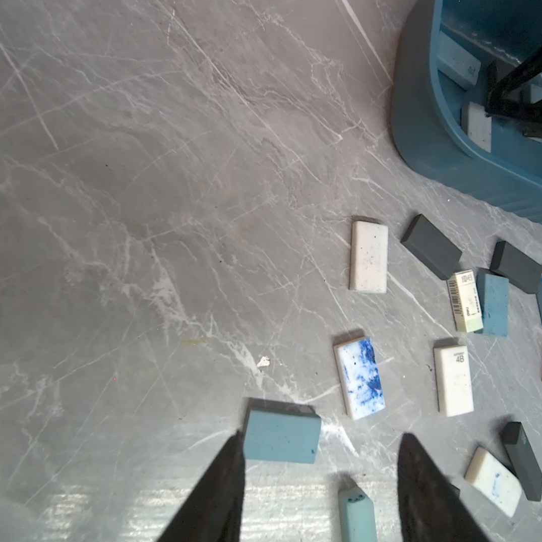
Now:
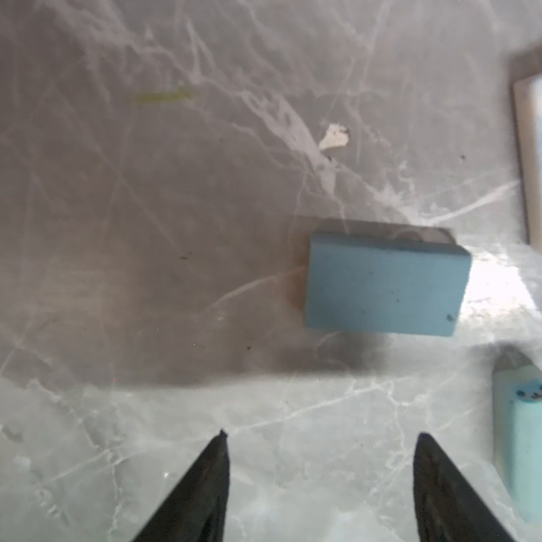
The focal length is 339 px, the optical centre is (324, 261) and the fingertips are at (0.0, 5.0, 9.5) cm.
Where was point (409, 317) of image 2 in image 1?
[294, 451]
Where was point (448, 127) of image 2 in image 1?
[310, 361]
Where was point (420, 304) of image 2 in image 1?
[299, 443]
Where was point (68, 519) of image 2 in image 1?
out of view
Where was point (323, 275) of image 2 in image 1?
[254, 427]
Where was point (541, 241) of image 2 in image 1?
[349, 412]
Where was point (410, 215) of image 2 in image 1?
[294, 398]
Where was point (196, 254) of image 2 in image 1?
[188, 416]
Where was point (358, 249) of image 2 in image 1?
[271, 414]
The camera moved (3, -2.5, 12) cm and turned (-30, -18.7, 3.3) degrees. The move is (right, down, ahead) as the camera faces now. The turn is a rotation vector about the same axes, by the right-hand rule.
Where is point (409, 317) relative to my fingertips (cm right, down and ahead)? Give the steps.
Match in image 1: (294, 451)
Lens distortion: small, but non-square pixels can throw off triangulation
Depth by eye ≈ 9.7 cm
Right of the camera = (x − centre x) × depth / focal length = (409 − 324) × 9.7 / 339 = 2.4 cm
Down from the camera = (y − centre y) × depth / focal length = (317 − 261) × 9.7 / 339 = 1.6 cm
From the fingertips = (right, down, depth) − fingertips = (2.4, 1.6, 9.7) − (0.0, 5.0, 9.5) = (2.4, -3.4, 0.2) cm
Between the fingers? no
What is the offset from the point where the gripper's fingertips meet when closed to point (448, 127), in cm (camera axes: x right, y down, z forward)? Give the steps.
Match in image 1: (310, 361)
Lens distortion: small, but non-square pixels can throw off triangulation
Depth by eye ≈ 8.8 cm
Right of the camera ≈ 3.3 cm
Down from the camera ≈ -3.3 cm
From the fingertips = (right, down, depth) − fingertips = (3.3, -3.3, 8.8) − (0.0, 5.0, 9.5) = (3.3, -8.3, -0.7) cm
Between the fingers? no
